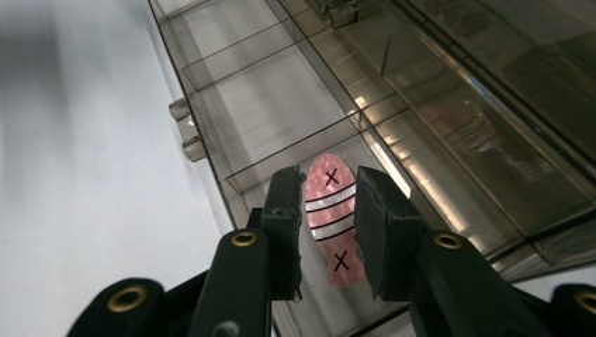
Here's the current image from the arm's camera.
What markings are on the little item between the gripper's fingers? Black X marks and dark curved stripes
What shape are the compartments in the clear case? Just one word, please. Rectangular
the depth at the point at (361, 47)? 12.2 cm
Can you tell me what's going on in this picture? A black two-fingered gripper is around a small pink item with dark markings. Below it is a clear plastic organizer divided into compartments, with its lid open to the right. It all sits on a pale, plain surface.
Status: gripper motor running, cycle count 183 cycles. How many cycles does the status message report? The status message reports 183 cycles.
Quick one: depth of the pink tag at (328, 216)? 10.9 cm
